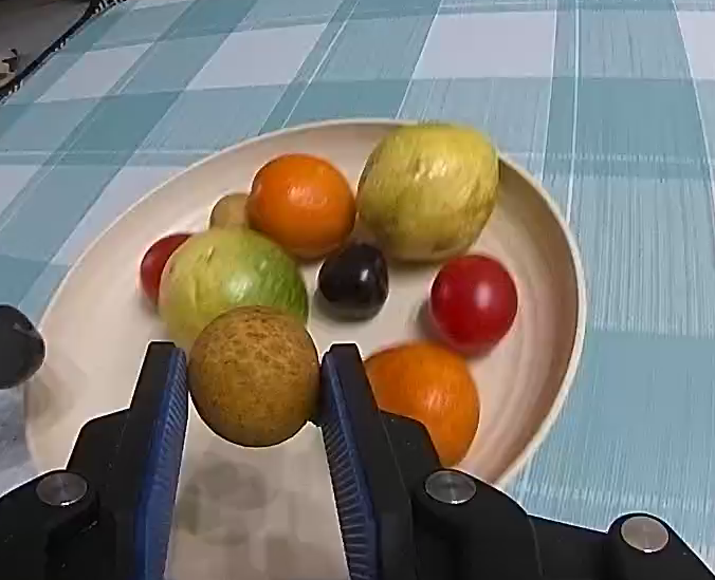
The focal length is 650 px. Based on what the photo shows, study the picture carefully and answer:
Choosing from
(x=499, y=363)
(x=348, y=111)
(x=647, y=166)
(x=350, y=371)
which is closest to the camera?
(x=350, y=371)

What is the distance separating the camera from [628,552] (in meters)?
0.072

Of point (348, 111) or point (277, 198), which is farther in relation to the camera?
point (348, 111)

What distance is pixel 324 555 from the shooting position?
18.8 centimetres

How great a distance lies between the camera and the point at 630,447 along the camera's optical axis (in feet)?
0.639

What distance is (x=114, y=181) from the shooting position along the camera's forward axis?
37.2cm

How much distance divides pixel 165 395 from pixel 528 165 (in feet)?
0.752

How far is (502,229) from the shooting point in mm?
251

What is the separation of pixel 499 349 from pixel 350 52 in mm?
255

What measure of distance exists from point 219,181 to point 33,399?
5.44 inches

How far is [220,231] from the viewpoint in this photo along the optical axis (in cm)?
22.7

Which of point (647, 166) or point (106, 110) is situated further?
point (106, 110)

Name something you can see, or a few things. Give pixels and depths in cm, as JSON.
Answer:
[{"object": "cream plate", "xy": [549, 239], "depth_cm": 22.9}, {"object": "brown round fruit", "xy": [255, 376], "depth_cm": 12.3}, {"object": "dark plum", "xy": [353, 283], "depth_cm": 23.7}]

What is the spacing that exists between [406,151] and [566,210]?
83 mm

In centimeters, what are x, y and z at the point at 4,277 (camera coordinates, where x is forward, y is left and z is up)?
(33.4, 20.1, 0.3)

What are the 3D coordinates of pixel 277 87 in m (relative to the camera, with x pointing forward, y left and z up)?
(0.397, 0.049, 0.129)

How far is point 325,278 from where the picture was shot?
9.53 inches

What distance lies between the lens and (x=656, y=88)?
30.5 centimetres
